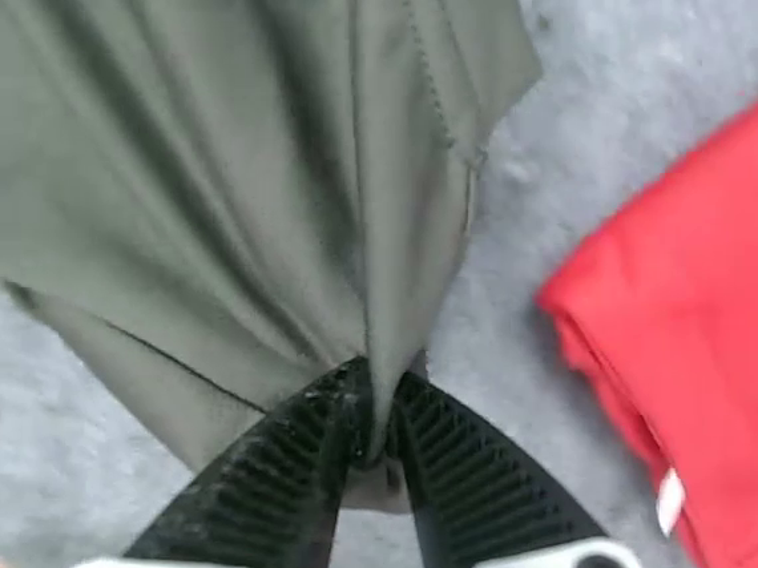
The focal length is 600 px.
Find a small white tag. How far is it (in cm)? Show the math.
Pixel: (672, 494)
Edges: (664, 533), (676, 472)
Apparent size = sqrt((676 - 664)**2 + (533 - 472)**2) = 62 px
Actual size ~ 2.0 cm
Distance from the camera = focal length * actual size / apparent size = 600 * 2.0 / 62 = 19.4 cm
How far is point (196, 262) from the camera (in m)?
0.158
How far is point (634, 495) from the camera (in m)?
0.224
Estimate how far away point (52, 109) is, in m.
0.147
